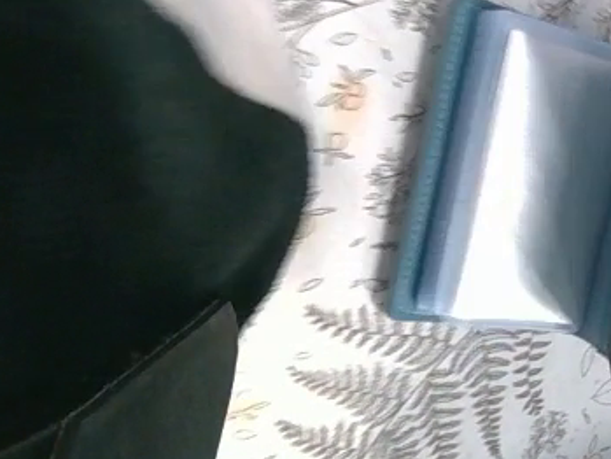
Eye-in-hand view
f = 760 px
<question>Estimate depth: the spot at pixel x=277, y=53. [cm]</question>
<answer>The spot at pixel x=277, y=53 sits about 16.4 cm away.</answer>
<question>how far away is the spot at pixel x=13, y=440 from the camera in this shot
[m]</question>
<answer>The depth is 0.085 m.</answer>
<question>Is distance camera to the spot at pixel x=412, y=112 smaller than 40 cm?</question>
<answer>yes</answer>
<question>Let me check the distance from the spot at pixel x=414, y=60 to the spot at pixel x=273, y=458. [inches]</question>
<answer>I'd say 5.2 in.</answer>
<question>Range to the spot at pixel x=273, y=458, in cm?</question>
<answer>Somewhere near 24.5 cm.</answer>
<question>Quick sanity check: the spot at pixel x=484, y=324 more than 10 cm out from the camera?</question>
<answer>yes</answer>
